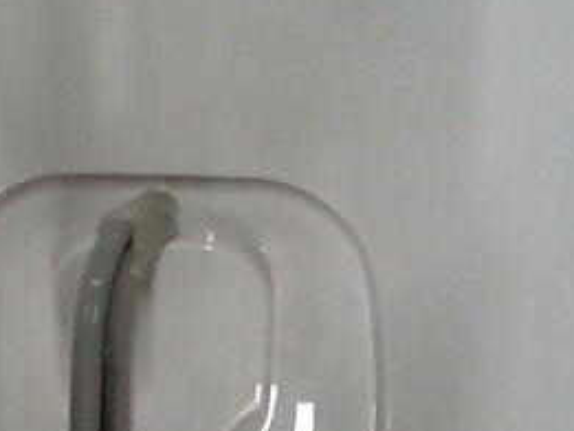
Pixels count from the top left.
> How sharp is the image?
Soft and slightly blurry
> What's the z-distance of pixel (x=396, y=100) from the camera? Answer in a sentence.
The depth of pixel (x=396, y=100) is 24.8 cm.
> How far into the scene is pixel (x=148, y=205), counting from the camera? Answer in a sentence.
The camera is separated from pixel (x=148, y=205) by 24.5 cm.
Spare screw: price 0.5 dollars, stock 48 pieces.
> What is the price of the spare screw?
0.5 dollars
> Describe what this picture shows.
A close-up of a smooth, pale grey surface with a rounded, glossy panel and a darker grey, handle-like bar attached to it.
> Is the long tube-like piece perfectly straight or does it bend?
It bends near its top end.
